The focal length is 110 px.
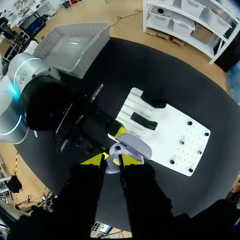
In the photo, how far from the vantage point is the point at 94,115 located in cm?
14.6

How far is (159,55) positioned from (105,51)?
19.7 cm

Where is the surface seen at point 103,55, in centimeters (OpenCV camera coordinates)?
(-5.8, -22.8, 32.4)

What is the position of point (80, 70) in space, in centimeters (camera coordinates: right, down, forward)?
(-12.2, -15.2, 28.6)

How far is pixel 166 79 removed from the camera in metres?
0.290

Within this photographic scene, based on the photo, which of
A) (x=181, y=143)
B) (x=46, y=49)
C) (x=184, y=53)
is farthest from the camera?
(x=184, y=53)

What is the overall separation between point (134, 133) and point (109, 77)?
184mm

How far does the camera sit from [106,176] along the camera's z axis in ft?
0.920

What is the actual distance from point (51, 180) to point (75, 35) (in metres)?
0.651

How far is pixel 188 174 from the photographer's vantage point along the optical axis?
245mm

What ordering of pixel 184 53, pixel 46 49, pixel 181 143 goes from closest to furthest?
pixel 181 143
pixel 46 49
pixel 184 53

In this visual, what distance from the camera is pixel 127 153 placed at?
13.4 centimetres

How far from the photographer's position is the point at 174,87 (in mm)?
284

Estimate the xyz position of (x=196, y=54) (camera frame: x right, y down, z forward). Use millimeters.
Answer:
(1146, -954, 1026)

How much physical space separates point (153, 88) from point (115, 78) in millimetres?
121

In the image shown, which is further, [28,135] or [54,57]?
[54,57]

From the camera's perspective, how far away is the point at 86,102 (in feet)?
0.474

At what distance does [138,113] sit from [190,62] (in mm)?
1388

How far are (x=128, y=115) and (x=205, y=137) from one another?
25.8cm

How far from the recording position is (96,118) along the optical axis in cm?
14.5

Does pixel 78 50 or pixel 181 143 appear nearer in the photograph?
pixel 181 143

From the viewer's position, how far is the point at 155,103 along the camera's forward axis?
0.835 feet

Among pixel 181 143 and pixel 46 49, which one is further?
pixel 46 49
